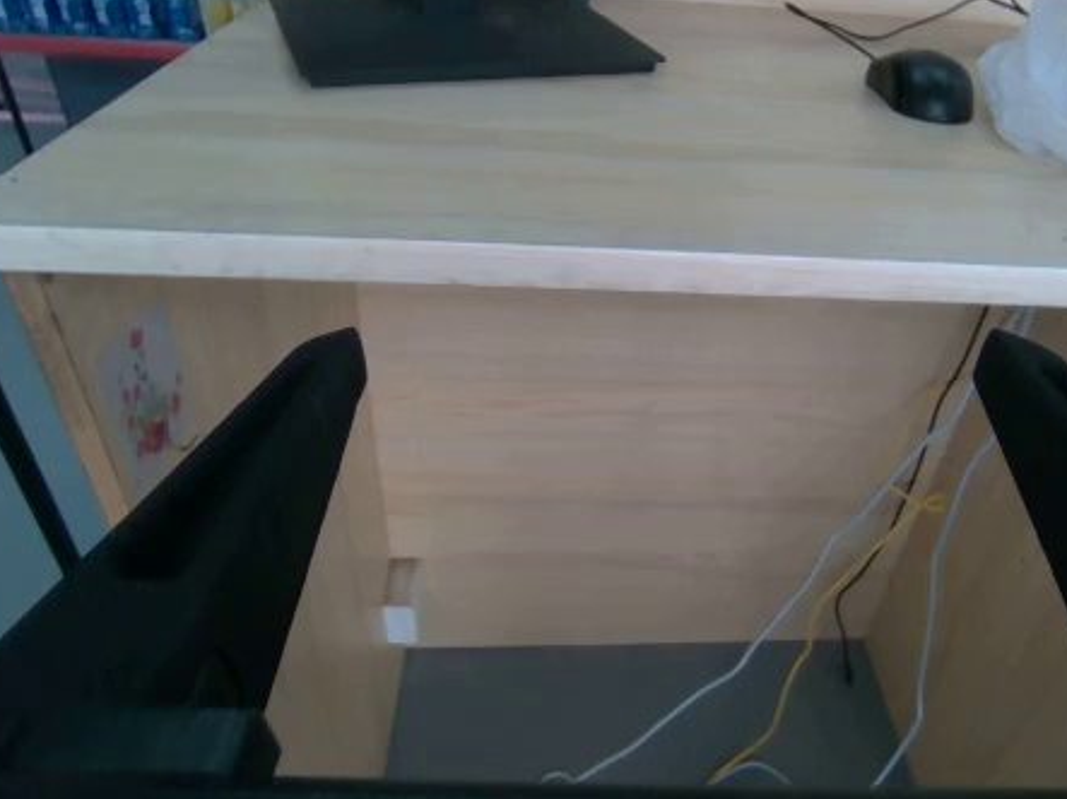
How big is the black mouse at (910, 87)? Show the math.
Physical size: about 6.2 cm
Endpoints: (870, 87), (971, 87)
Size in pixels = 971 - 870 = 101 px
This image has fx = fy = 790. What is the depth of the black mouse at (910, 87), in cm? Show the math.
Depth = focal length * physical size / size in pixels = 790 * 6.2 / 101 = 48.5 cm
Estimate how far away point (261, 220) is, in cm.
31.0
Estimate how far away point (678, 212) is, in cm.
35.0
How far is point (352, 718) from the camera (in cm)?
91.5
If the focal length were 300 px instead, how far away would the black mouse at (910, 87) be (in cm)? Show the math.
Depth = focal length * physical size / size in pixels = 300 * 6.2 / 101 = 18.4 cm
